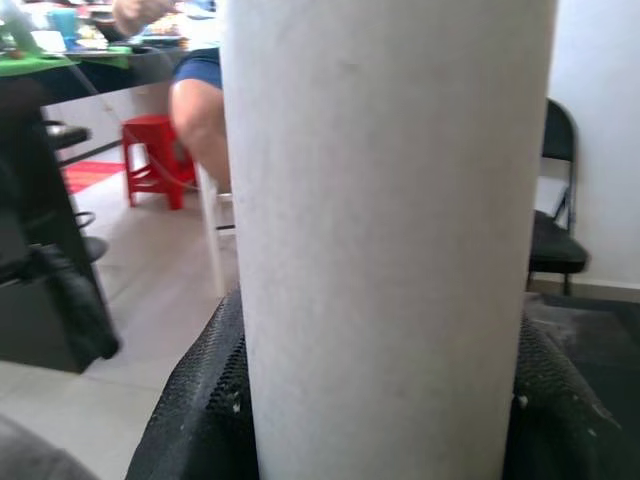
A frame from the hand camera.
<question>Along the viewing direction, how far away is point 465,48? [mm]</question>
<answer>47 millimetres.</answer>
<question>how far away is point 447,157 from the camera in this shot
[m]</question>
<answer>0.051 metres.</answer>
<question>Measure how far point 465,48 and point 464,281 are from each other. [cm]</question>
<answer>2.9 centimetres.</answer>
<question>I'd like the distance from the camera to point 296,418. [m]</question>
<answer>0.054 metres.</answer>
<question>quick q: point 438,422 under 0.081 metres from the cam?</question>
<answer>Yep.</answer>
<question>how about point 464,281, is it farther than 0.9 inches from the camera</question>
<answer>Yep.</answer>
